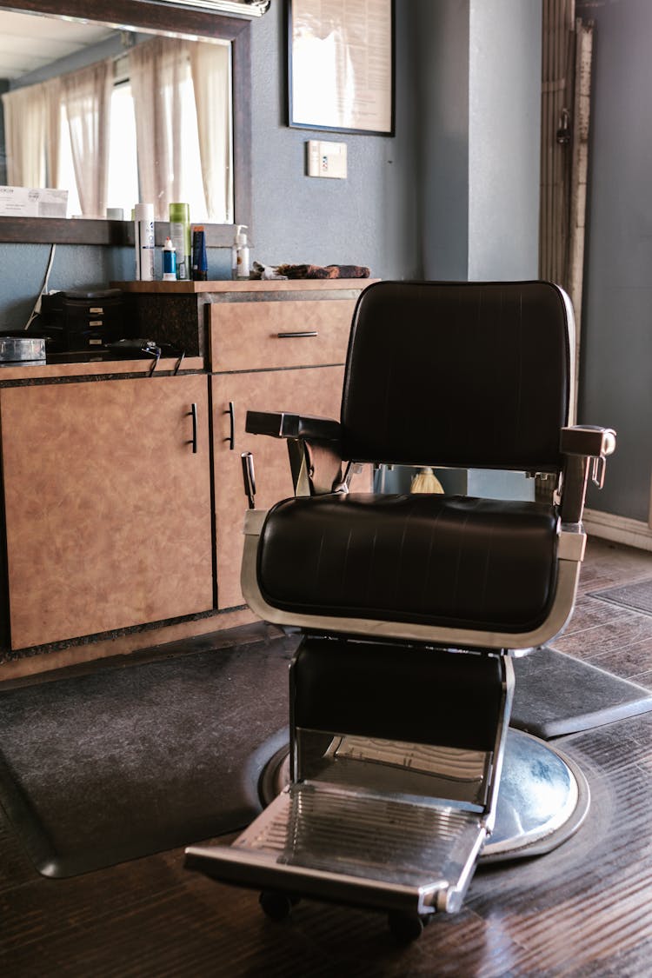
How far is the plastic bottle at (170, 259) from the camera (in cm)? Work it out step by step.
Endpoints: (169, 237), (169, 281)
True span ~ 13.4 cm
Apparent span = 281 - 237 = 44 px
Focal length ~ 990 px
Distance = focal length * true span / apparent span = 990 * 13.4 / 44 = 301.5 cm
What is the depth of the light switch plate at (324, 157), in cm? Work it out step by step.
Endpoints: (306, 160), (347, 160)
True span ~ 14.9 cm
Apparent span = 347 - 306 = 41 px
Distance = focal length * true span / apparent span = 990 * 14.9 / 41 = 359.8 cm
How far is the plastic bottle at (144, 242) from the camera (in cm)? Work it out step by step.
Endpoints: (144, 203), (144, 281)
True span ~ 24.1 cm
Apparent span = 281 - 203 = 78 px
Distance = focal length * true span / apparent span = 990 * 24.1 / 78 = 305.9 cm
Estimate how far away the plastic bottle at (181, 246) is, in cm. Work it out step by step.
Endpoints: (180, 202), (180, 279)
True span ~ 24.2 cm
Apparent span = 279 - 202 = 77 px
Distance = focal length * true span / apparent span = 990 * 24.2 / 77 = 311.1 cm
